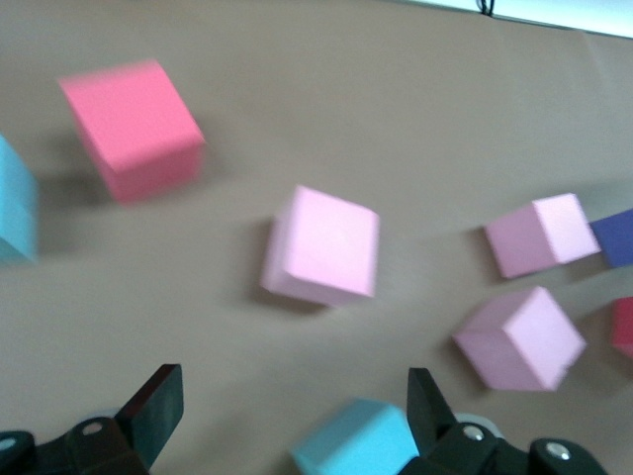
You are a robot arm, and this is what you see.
Query: If I'm looking into the lens and want the pink block located at <521, 343> moved next to the small matte light-blue cube located at <18, 185>, do I move it to my left or right?
(a) left
(b) right
Result: (b) right
Query: With view-space z negative in front of the camera, would the purple block located at <548, 233> or the small matte light-blue cube located at <18, 185> have a z of greater magnitude? Choose the purple block located at <548, 233> or the small matte light-blue cube located at <18, 185>.
(a) the purple block
(b) the small matte light-blue cube
Result: (a) the purple block
Query: Should the operator aim the camera further left or right to push the purple block located at <548, 233> out of the frame sooner?
(a) left
(b) right
Result: (a) left
Query: If the image were rotated by 180 degrees, would the small matte light-blue cube located at <18, 185> lie to the left or right of the pink block located at <521, 343>?
(a) left
(b) right
Result: (b) right
Query: If you ran a tape measure from the lens to each object, which of the small matte light-blue cube located at <18, 185> or the purple block located at <548, 233> would give the smaller reading?
(a) the small matte light-blue cube
(b) the purple block
Result: (a) the small matte light-blue cube
